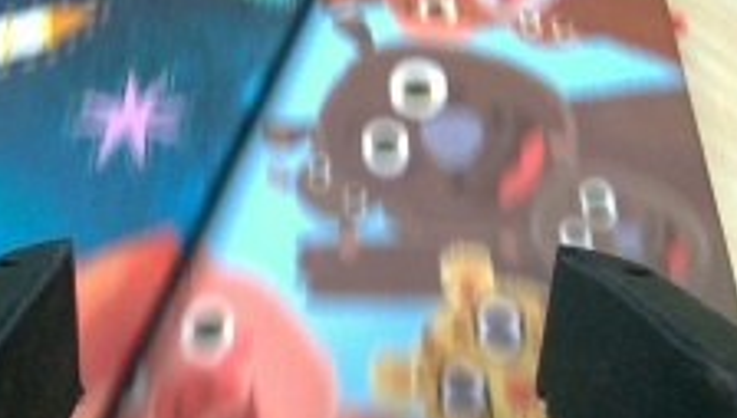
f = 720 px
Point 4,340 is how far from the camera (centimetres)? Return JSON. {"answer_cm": 6.2}
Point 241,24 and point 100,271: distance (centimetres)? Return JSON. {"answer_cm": 6.4}
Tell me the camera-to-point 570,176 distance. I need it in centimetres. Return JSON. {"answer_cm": 14.3}
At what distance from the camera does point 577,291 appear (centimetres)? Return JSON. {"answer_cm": 8.8}
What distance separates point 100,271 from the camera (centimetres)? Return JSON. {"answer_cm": 12.5}
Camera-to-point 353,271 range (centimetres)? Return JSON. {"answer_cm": 13.1}
